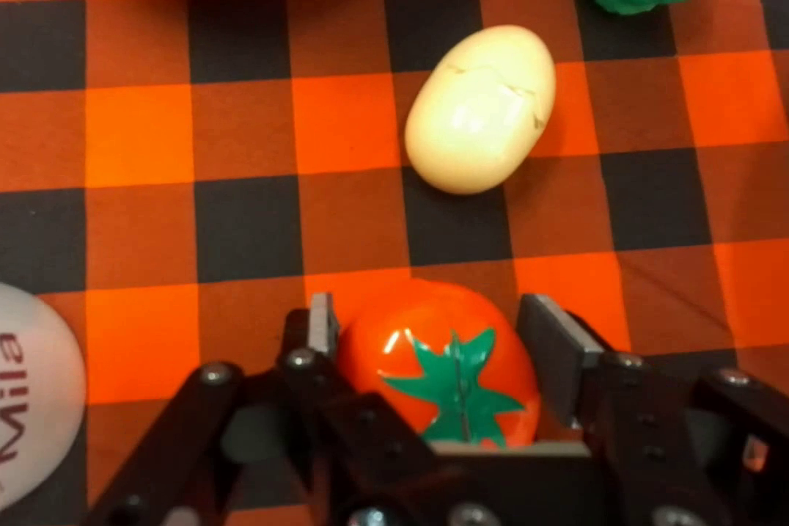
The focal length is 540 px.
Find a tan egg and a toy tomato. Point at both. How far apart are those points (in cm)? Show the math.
Tan egg: pixel (483, 105), depth ≈ 17.4 cm
Toy tomato: pixel (431, 349), depth ≈ 14.5 cm
Difference across the image ≈ 7.8 cm
Depth difference = 17.4 − 14.5 = 2.9 cm
Total distance = √(difference across the image² + depth difference²) = √(7.8² + 2.9²) = 8.3 cm
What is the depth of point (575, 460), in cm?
9.6
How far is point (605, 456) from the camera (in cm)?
9.4
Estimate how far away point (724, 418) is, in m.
0.112
